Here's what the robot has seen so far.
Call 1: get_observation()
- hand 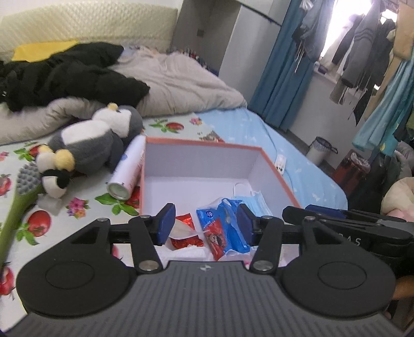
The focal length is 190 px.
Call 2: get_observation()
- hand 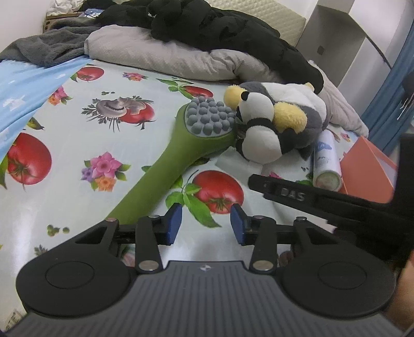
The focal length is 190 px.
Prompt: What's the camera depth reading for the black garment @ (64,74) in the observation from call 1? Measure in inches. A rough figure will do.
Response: Roughly 18 in.

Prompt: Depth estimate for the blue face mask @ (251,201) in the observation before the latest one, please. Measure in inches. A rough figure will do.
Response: Close to 20 in.

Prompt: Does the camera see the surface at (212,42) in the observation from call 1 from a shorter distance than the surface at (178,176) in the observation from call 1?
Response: no

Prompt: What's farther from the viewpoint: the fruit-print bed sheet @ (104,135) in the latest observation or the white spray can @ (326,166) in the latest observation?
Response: The white spray can is the more distant one.

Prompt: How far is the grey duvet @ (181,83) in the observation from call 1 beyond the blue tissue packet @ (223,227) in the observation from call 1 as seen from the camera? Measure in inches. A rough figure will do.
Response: The grey duvet @ (181,83) in the observation from call 1 is 19 in farther back.

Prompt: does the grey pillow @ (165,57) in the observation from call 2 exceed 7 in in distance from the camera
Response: yes

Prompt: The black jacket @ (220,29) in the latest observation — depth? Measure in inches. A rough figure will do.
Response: Approximately 18 in.

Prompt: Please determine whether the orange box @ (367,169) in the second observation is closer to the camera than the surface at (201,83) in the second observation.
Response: yes

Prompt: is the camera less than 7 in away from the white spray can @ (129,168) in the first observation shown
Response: no

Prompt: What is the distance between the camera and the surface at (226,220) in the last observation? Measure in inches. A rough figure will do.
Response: I'd say 9 in.

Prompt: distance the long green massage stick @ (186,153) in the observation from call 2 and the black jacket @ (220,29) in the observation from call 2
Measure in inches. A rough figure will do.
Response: It's about 17 in.

